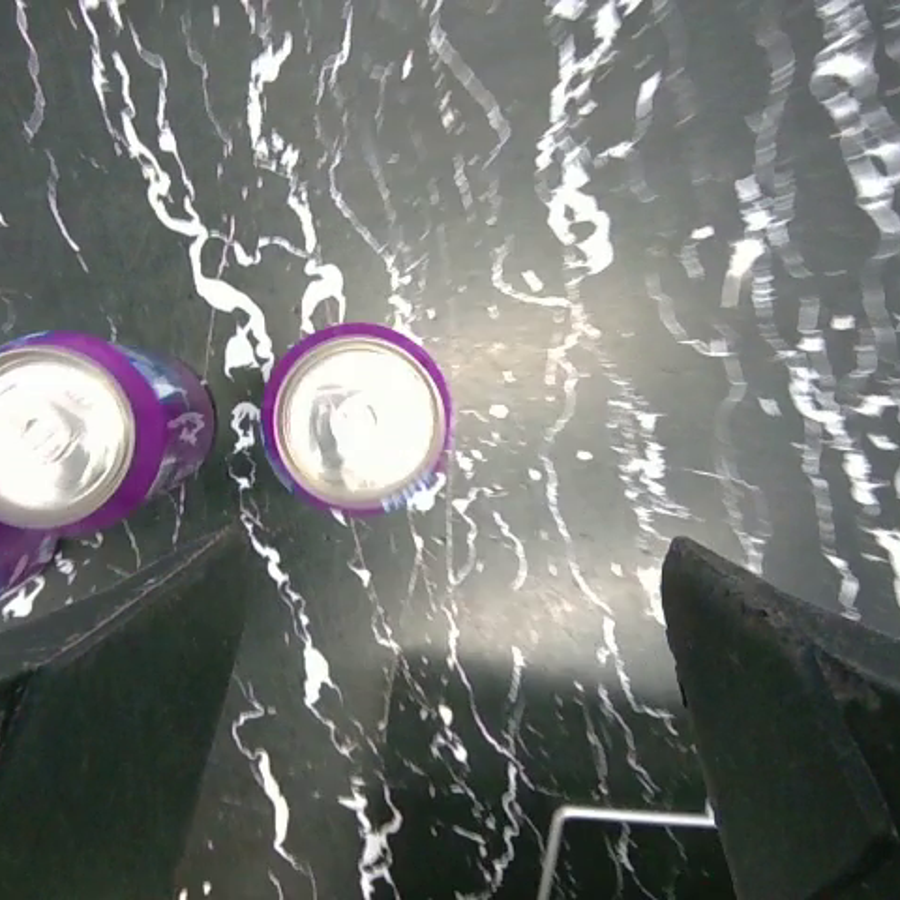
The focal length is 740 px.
(1) How far does the purple can located at [75, 426] sit from the gripper fingertips?
A. 13.8 cm
B. 27.8 cm
C. 56.0 cm
Solution: A.
(2) If the hand keeps moving straight where it points, how far until the fingertips are level with the beverage located at [355, 404]?
A. 8.0 cm
B. 17.3 cm
Solution: A.
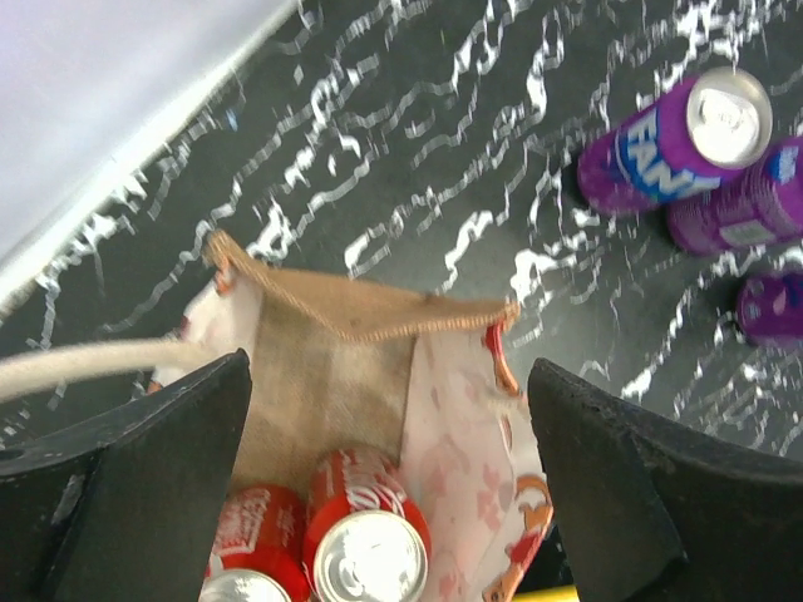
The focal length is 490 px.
(3) How far does the purple can located at [771, 297] sit from the gripper fingertips?
A. 34.7 cm
B. 59.6 cm
Solution: A.
(4) If the hand keeps moving straight where it points, how far until the fingertips are level with the beverage located at [695, 138]?
A. 7.9 cm
B. 16.1 cm
Solution: B.
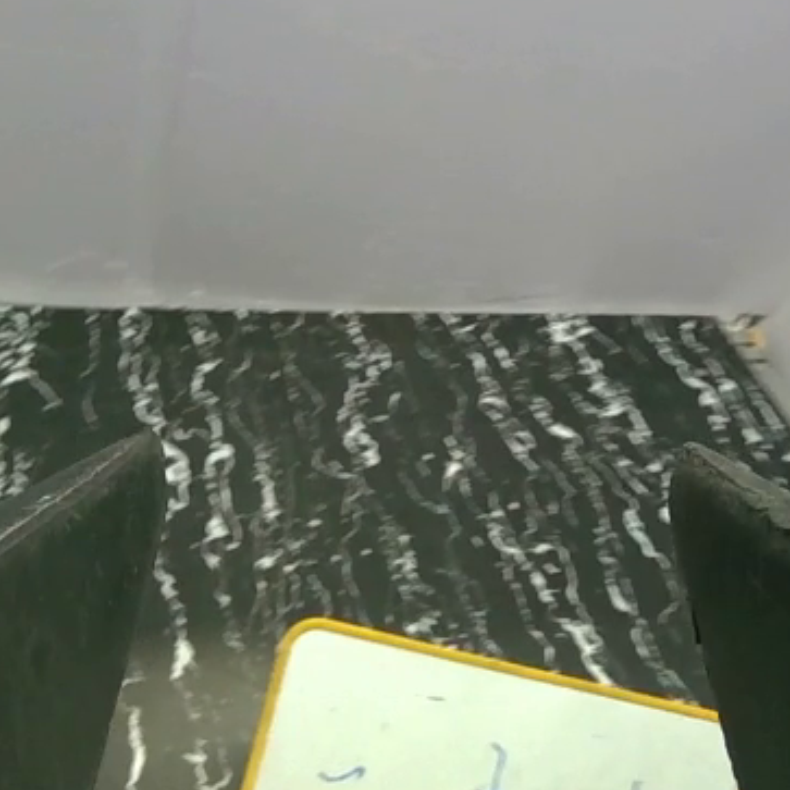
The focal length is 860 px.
(5) How far does the whiteboard located at [403, 751] sit from the gripper fingertips?
A. 39.0 cm
B. 21.3 cm
C. 71.4 cm
Solution: A.
